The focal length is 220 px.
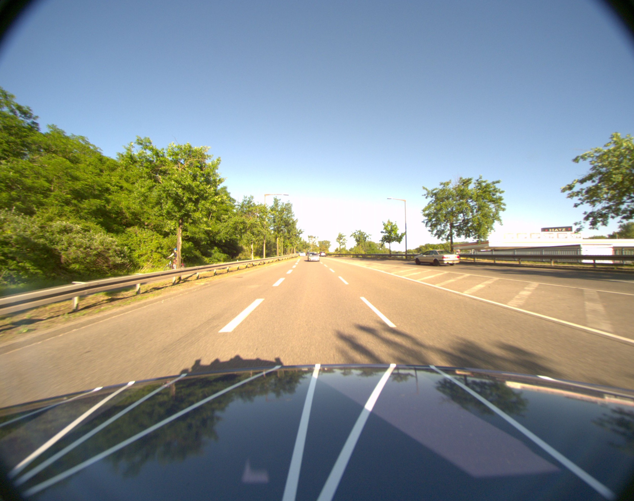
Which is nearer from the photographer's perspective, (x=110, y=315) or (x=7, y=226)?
(x=110, y=315)

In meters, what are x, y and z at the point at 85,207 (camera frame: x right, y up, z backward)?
(-13.85, 2.68, -13.24)

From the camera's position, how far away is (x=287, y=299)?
7887 mm

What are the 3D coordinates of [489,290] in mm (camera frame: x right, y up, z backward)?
(6359, -1389, -8275)

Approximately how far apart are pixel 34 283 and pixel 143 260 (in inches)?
273

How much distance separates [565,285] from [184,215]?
1616cm

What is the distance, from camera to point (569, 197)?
39.0ft

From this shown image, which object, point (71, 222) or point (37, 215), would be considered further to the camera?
point (71, 222)

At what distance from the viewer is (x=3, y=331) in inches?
185

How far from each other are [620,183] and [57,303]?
23.5 metres

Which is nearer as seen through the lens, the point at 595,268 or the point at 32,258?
the point at 32,258

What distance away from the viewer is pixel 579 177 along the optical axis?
476 inches

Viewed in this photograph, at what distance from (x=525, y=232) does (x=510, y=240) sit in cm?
241

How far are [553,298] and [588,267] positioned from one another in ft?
36.1

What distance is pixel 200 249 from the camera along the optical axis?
23484 millimetres

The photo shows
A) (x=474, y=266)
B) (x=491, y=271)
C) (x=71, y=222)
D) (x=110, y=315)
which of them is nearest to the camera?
(x=110, y=315)

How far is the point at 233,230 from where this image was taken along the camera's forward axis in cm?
2534

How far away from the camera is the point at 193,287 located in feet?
33.2

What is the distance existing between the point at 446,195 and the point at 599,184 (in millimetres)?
12494

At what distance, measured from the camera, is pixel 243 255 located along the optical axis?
37.9 meters

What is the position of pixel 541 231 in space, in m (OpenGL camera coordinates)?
(29.82, 2.82, -29.75)

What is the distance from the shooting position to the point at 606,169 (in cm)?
1140

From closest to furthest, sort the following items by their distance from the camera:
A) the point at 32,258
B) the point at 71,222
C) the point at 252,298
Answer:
1. the point at 252,298
2. the point at 32,258
3. the point at 71,222
